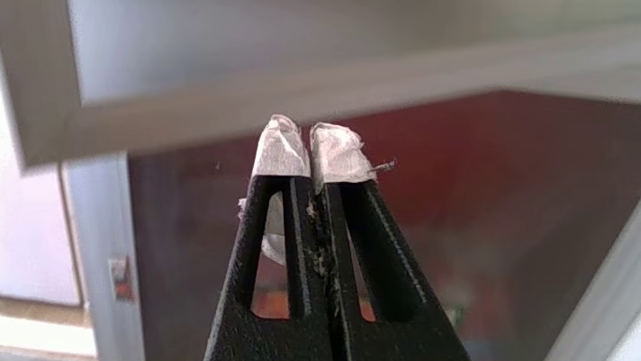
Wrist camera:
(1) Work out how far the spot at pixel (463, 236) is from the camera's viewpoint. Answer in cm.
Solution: 67.5cm.
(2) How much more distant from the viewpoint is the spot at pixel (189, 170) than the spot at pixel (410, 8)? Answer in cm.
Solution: 29.1cm.
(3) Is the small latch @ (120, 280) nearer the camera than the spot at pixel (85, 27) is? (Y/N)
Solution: N.
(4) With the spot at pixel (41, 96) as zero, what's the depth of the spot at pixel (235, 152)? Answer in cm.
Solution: 34.9cm.
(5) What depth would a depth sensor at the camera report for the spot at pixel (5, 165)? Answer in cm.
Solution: 90.3cm.
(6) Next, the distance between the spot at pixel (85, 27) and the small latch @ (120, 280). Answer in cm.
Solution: 54.7cm.
